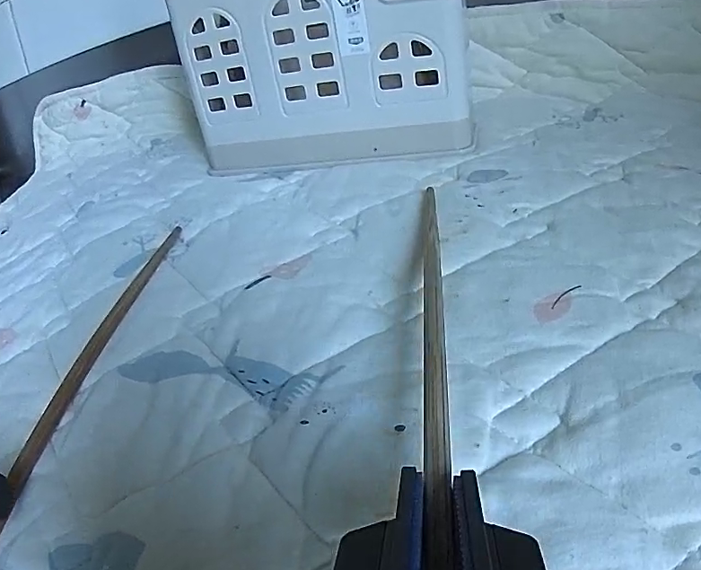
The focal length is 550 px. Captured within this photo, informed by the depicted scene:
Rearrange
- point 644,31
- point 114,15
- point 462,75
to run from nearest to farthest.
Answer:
1. point 462,75
2. point 644,31
3. point 114,15

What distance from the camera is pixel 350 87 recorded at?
332 millimetres

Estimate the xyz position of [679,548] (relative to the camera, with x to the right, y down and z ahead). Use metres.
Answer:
(0.084, 0.068, 0.113)

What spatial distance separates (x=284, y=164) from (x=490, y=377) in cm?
24.3

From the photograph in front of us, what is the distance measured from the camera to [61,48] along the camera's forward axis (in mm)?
546

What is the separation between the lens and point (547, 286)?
214 millimetres

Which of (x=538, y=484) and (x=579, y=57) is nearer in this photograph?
(x=538, y=484)

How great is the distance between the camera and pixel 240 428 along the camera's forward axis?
0.185 meters

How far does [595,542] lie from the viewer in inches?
4.79

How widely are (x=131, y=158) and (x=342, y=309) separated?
36.0cm

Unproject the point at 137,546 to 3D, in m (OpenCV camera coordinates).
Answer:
(-0.070, 0.079, 0.151)

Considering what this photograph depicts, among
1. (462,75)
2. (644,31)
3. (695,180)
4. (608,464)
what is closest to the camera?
(608,464)

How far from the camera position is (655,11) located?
354 millimetres

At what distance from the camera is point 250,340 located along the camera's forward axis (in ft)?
0.735

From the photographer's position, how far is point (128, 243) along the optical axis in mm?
330

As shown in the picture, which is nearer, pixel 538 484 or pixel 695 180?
pixel 538 484

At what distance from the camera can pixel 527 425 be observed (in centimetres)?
16.0

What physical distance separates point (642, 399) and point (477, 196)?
0.527 ft

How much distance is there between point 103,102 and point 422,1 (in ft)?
1.268

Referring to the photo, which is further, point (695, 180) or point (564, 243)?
point (695, 180)

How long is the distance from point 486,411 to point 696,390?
0.235 feet

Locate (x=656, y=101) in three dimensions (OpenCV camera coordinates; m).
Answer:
(0.237, -0.155, 0.378)
